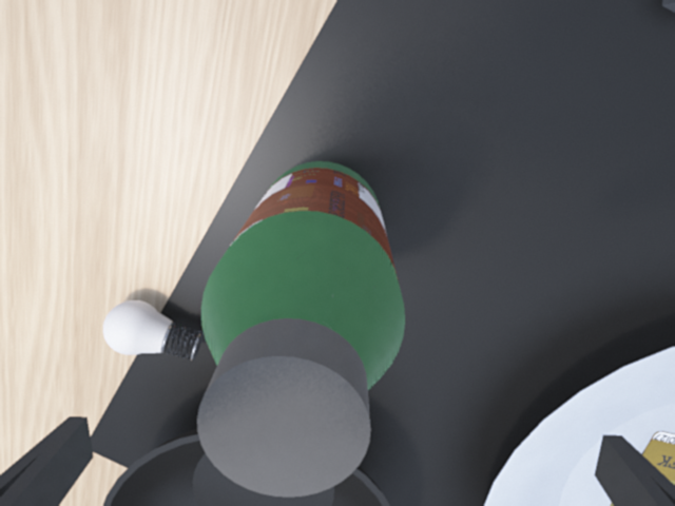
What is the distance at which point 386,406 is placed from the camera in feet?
0.772

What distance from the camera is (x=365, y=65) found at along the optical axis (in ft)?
0.598

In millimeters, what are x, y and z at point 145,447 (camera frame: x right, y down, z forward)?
(-99, 100, 247)

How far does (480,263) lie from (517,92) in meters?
0.071

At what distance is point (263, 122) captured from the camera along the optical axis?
0.626 ft

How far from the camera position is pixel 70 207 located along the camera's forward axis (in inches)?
8.04

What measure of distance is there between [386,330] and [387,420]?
14.6 cm

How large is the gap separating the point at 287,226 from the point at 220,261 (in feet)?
0.060

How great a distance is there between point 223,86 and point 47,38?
0.067 metres

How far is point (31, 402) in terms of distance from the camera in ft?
0.785

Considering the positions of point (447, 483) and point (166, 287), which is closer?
point (166, 287)

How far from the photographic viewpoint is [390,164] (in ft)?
0.640

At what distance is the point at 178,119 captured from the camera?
0.191 m

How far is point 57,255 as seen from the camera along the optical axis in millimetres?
212

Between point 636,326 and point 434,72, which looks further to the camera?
point 636,326

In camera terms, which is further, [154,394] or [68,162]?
[154,394]

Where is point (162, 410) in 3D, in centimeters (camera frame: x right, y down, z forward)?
(-8.6, 7.8, 23.9)
